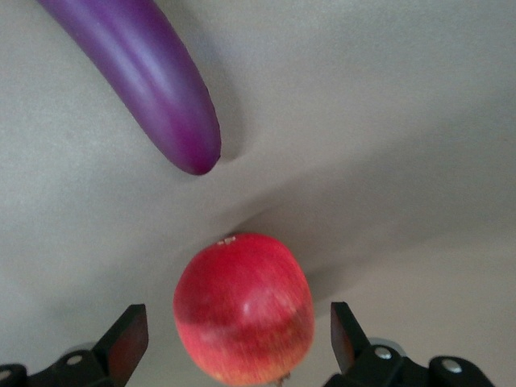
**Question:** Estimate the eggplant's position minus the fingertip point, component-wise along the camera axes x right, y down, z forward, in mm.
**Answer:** [-42, -122, -41]

